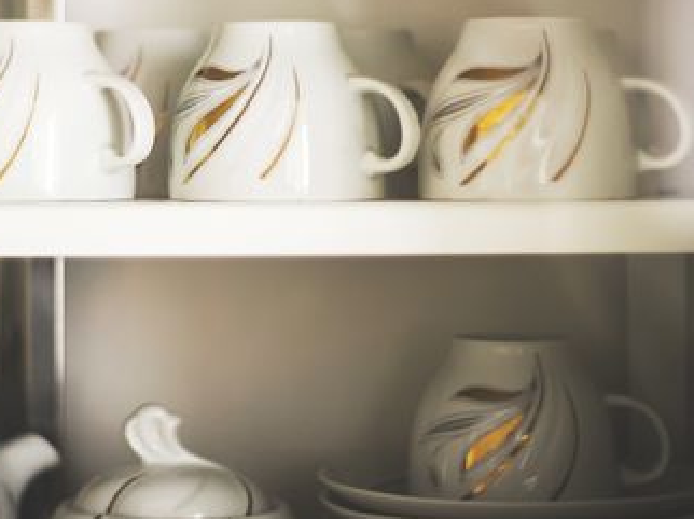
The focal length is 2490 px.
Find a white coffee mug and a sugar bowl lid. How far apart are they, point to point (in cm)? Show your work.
White coffee mug: at (537, 117), depth ≈ 105.7 cm
Sugar bowl lid: at (169, 479), depth ≈ 105.8 cm
Difference across the image ≈ 21.9 cm
Depth difference = 105.8 - 105.7 = 0.1 cm
Distance = √(difference across the image² + depth difference²) = √(21.9² + 0.1²) = 21.9 cm
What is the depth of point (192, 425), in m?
1.21
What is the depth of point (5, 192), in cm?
105.6
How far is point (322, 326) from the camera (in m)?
1.22
